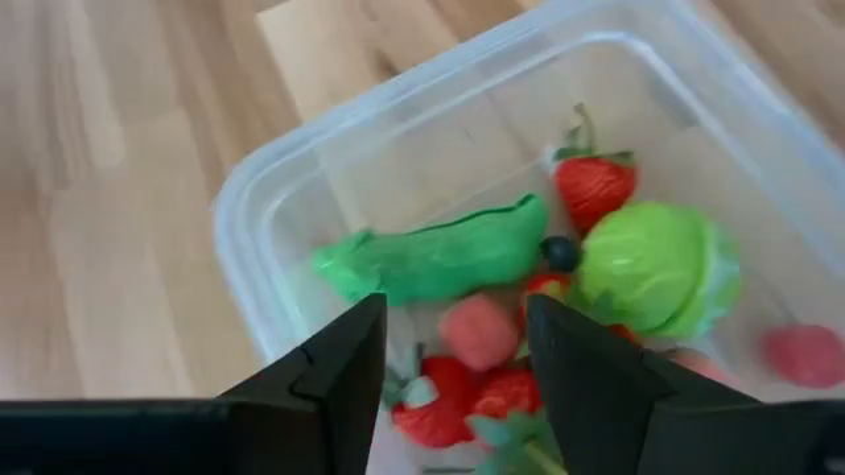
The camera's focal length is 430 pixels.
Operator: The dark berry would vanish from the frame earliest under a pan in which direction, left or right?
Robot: left
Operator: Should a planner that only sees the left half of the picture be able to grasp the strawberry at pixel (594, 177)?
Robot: no
